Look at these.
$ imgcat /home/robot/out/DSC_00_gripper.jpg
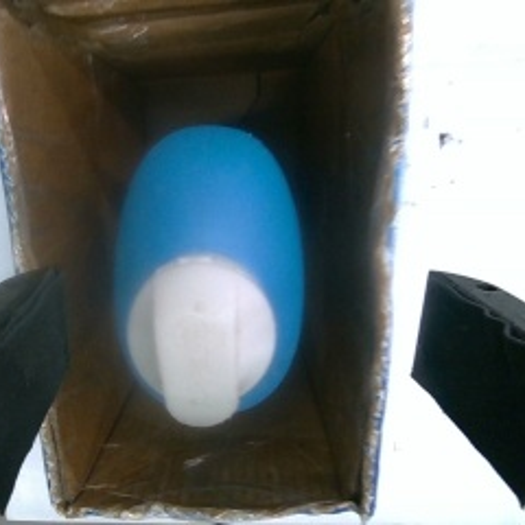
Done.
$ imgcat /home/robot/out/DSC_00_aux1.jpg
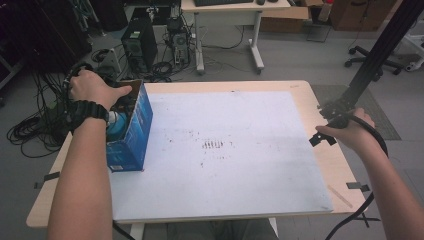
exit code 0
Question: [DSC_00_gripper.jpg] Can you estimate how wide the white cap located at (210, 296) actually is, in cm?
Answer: Approx. 3.2 cm

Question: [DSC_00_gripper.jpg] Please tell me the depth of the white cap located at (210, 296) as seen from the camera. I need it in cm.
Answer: Approx. 9.8 cm

